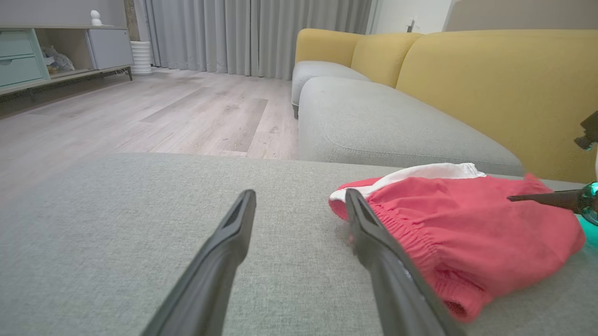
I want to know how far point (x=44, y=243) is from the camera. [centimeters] That's 17.8 centimetres.
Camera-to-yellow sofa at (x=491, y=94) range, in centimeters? 74.7 centimetres or so.
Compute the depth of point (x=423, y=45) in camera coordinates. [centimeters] The depth is 121.4 centimetres.
